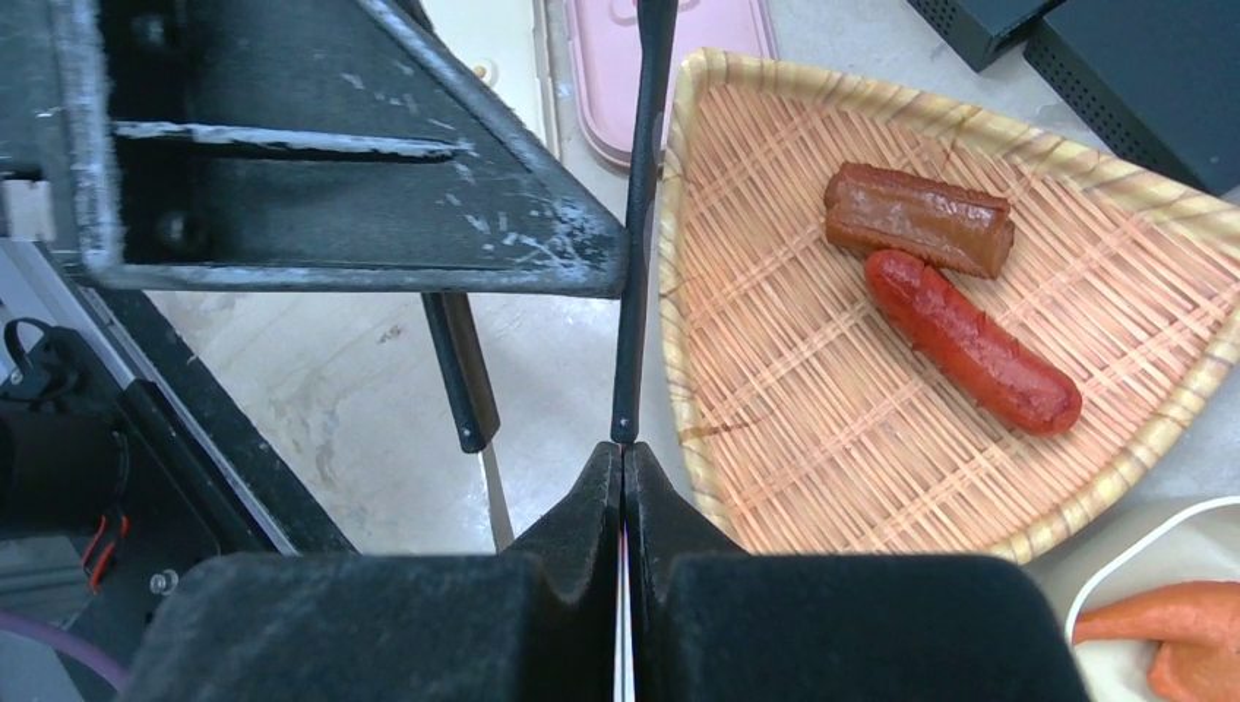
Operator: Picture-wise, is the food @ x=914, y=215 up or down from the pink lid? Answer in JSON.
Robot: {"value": "down"}
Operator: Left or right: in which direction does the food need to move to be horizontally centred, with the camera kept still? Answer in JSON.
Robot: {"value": "left"}
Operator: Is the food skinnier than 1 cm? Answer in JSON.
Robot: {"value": false}
